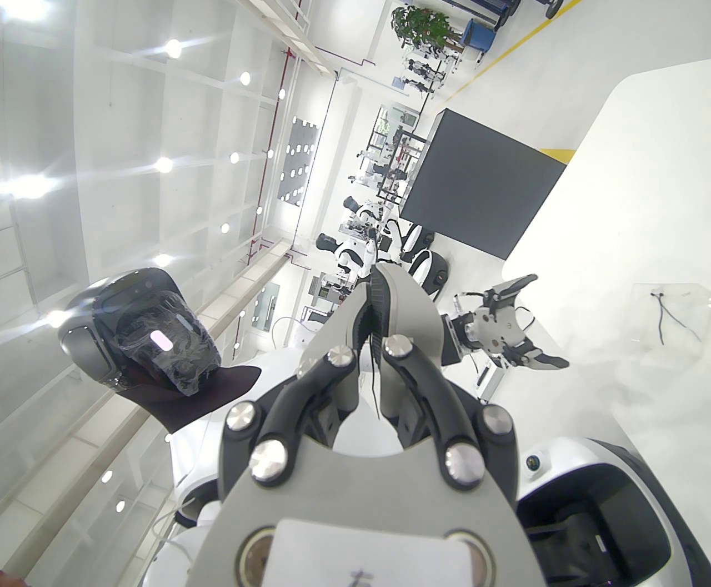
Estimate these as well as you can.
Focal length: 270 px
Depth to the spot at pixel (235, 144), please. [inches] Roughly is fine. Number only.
210
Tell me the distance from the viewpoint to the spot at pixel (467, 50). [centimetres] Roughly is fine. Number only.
488
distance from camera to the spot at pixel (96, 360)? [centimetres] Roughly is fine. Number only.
36
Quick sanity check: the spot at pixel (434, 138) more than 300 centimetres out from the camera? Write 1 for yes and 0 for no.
0
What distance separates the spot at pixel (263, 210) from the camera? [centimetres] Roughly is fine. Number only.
693
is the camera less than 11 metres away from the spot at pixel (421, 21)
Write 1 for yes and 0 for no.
1
